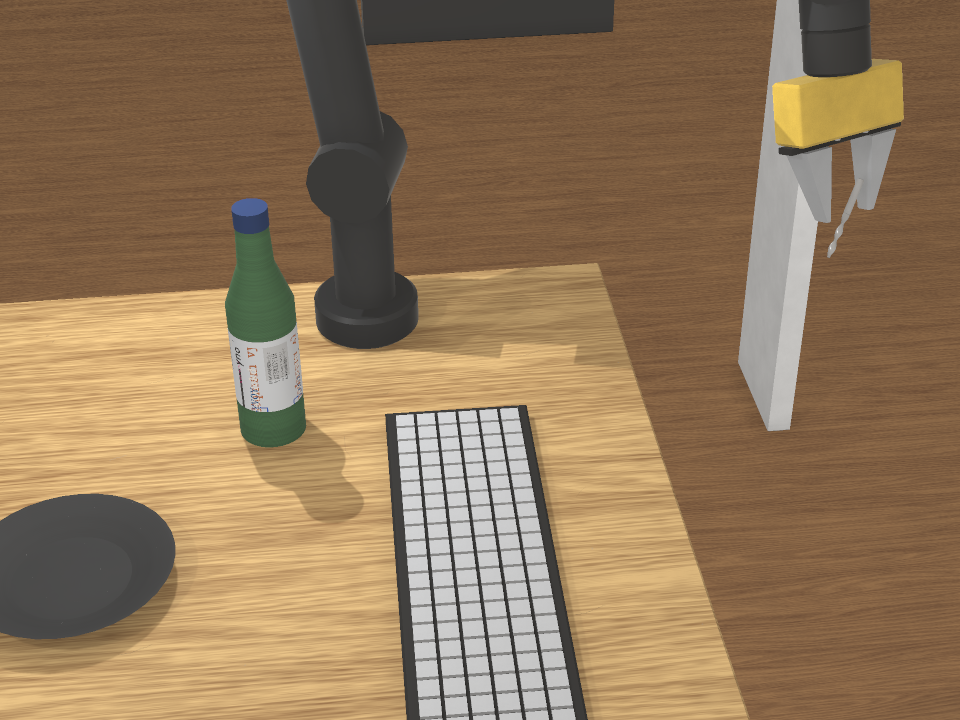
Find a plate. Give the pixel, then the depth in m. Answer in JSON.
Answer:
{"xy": [79, 564], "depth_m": 1.267}

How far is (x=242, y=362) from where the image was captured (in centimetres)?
134.8

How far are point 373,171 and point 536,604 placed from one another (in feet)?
1.435

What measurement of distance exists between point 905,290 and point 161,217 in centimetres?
166.3

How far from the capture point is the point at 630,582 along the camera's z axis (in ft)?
4.101

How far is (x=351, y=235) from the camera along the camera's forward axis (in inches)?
57.78

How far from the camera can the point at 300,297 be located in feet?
5.241

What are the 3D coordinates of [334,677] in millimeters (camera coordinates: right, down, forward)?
(-110, 239, 1169)

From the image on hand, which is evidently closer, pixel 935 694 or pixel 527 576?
pixel 527 576

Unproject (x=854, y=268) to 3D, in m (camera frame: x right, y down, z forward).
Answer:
(0.809, -0.198, 3.350)

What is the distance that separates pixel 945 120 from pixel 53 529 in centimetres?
312.7

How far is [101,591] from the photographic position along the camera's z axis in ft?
4.072

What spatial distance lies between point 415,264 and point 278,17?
1427 millimetres

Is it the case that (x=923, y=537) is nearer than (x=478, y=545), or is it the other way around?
(x=478, y=545)

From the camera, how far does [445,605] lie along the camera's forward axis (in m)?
1.207

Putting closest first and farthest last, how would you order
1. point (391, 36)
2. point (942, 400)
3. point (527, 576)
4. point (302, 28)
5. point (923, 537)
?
point (527, 576), point (302, 28), point (923, 537), point (942, 400), point (391, 36)

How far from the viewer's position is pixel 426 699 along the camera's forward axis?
3.714ft

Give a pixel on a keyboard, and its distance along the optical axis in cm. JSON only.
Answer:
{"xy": [477, 570], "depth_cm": 124.3}

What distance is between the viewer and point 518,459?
135.4 centimetres
